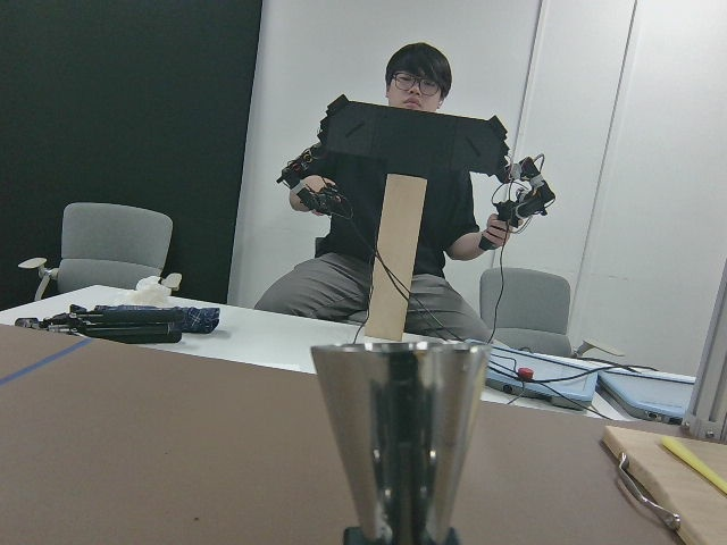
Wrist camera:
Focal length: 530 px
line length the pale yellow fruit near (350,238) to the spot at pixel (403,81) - Not visible.
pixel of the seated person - (446,217)
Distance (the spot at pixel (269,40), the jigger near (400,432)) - 2.53 m.
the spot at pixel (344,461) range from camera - 0.17 m.
